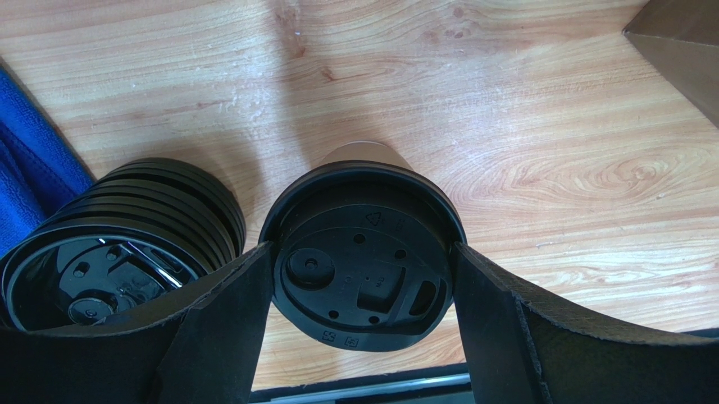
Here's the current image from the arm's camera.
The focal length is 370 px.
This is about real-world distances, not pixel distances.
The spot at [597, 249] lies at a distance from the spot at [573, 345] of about twenty-six centimetres.
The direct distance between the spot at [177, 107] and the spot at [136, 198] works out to seven centimetres.
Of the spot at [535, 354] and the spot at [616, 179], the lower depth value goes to the spot at [535, 354].
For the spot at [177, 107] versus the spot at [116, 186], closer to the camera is the spot at [116, 186].
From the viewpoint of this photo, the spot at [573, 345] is six centimetres away.
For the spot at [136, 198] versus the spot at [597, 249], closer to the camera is the spot at [136, 198].
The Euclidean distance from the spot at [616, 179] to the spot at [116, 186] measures thirty centimetres.
